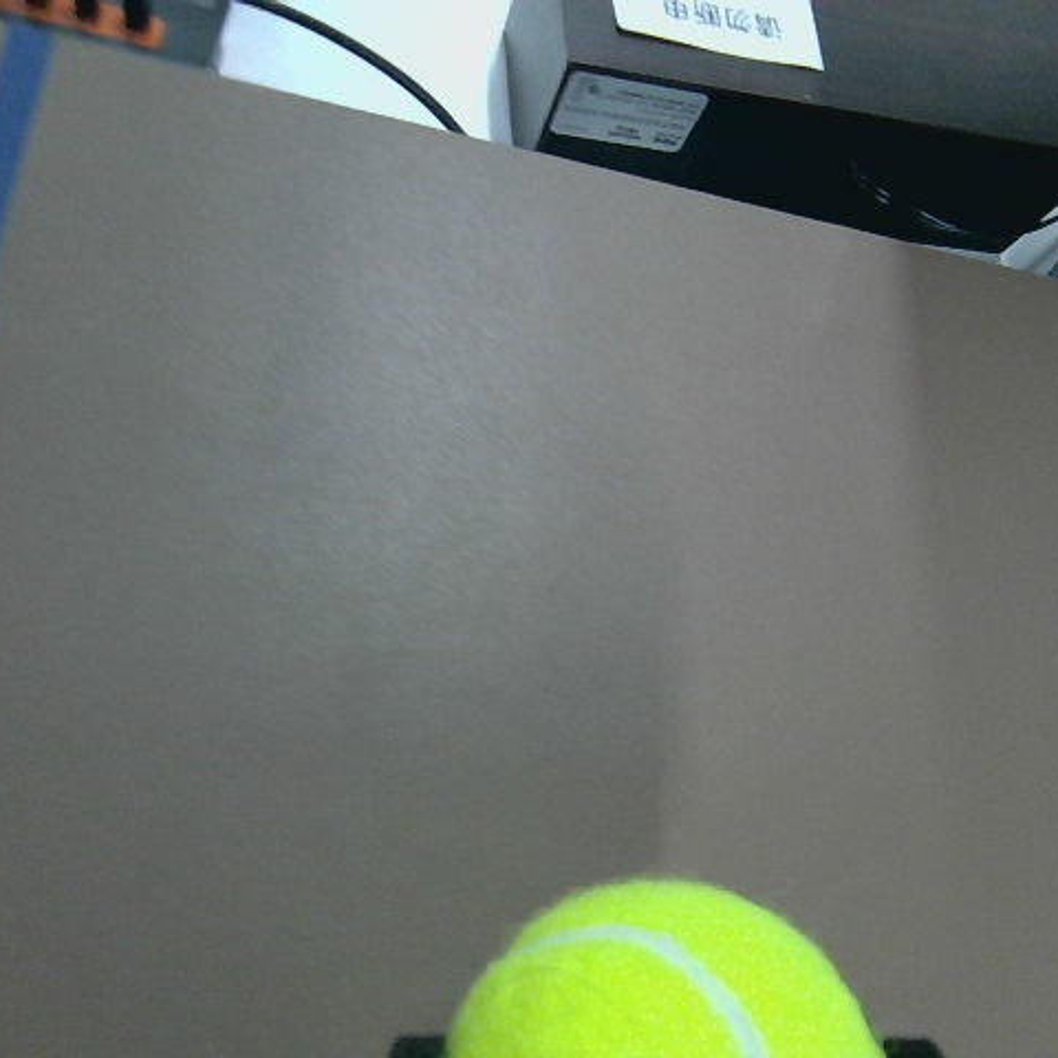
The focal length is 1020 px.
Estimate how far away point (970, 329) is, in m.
0.309
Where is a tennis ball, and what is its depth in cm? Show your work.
Position in the image: (651, 968)
Edge pixels: (488, 968), (834, 968)
Apparent size = 834 - 488 = 346 px
Real size ≈ 4.8 cm
Depth = focal length * real size / apparent size = 1020 * 4.8 / 346 = 14.2 cm
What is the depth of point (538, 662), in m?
0.235
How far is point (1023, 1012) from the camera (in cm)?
24.2
